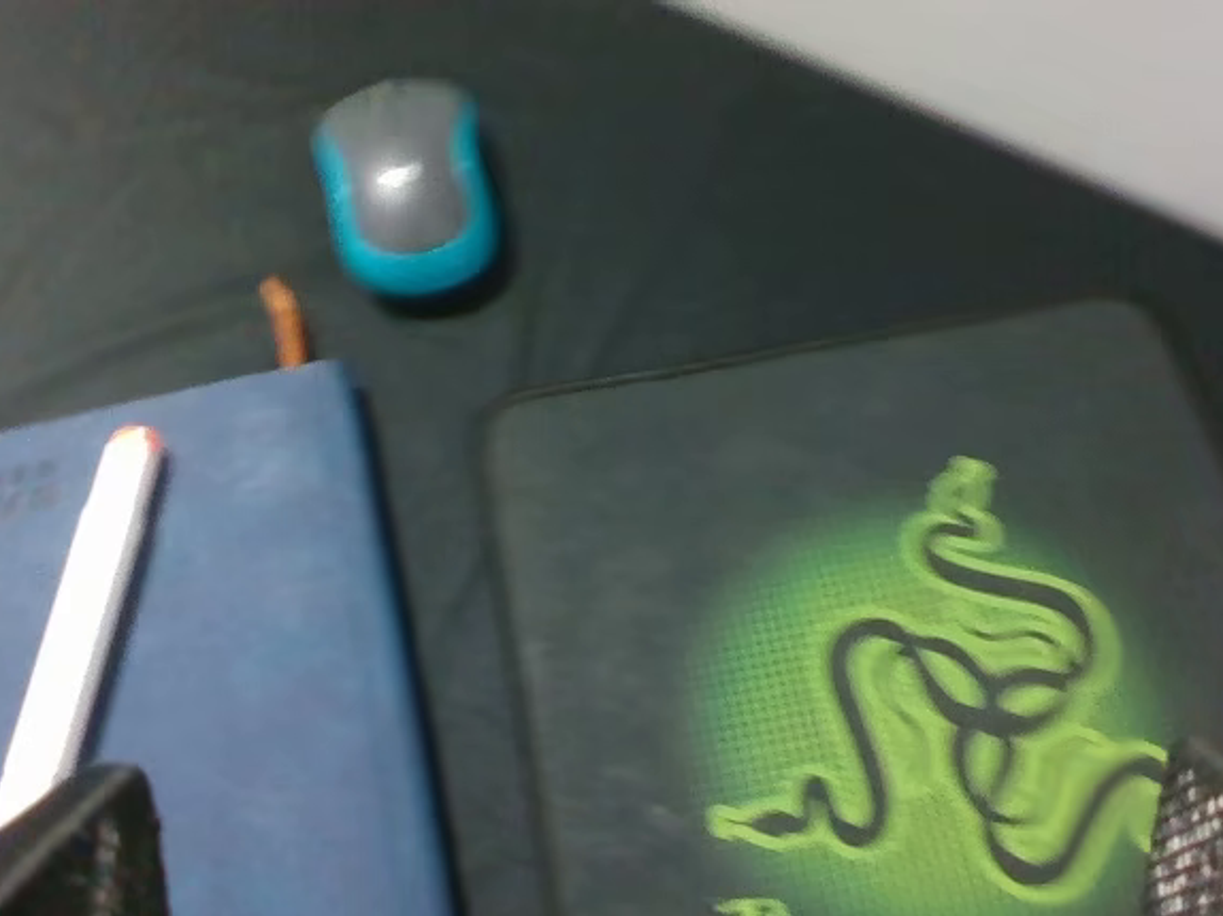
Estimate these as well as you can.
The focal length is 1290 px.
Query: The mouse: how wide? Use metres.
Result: My estimate is 0.060m.
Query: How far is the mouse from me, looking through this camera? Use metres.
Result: 0.461m.
